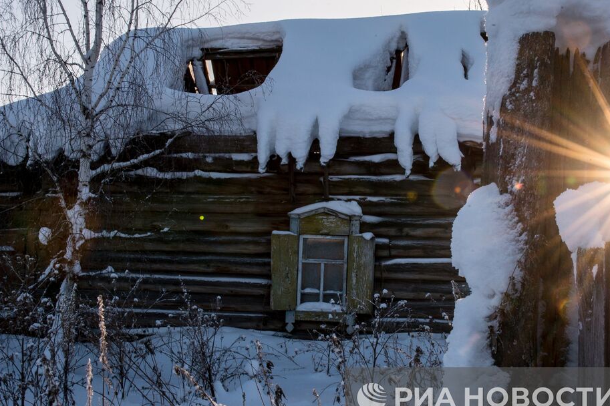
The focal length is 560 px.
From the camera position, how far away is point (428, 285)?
7251 mm

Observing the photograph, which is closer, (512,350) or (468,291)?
(512,350)

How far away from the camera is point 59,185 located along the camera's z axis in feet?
19.4

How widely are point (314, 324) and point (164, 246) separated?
89.1 inches

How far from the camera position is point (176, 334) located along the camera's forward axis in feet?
23.3

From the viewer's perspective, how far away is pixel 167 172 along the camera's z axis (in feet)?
24.1

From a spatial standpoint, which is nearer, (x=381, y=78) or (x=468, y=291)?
(x=468, y=291)

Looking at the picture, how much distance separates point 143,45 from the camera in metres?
6.51

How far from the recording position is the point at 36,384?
14.1 feet

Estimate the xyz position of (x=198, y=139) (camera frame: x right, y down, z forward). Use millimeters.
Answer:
(-1212, -734, 6571)

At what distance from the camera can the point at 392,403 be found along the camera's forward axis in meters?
4.32

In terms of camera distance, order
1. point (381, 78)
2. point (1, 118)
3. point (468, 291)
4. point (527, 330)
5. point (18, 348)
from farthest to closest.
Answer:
point (381, 78), point (18, 348), point (1, 118), point (468, 291), point (527, 330)

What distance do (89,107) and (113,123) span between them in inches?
10.8

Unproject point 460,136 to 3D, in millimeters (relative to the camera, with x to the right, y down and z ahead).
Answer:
(1804, -772, 6416)

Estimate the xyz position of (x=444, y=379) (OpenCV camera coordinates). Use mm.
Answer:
(455, 575, 1799)

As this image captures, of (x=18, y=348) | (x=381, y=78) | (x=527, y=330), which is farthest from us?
(x=381, y=78)

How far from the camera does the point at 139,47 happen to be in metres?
6.35

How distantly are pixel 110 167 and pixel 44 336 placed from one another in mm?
1814

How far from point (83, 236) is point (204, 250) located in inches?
85.0

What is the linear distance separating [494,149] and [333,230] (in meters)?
5.38

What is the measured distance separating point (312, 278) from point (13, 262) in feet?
12.8

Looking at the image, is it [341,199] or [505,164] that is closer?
[505,164]

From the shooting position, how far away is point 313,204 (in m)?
7.21
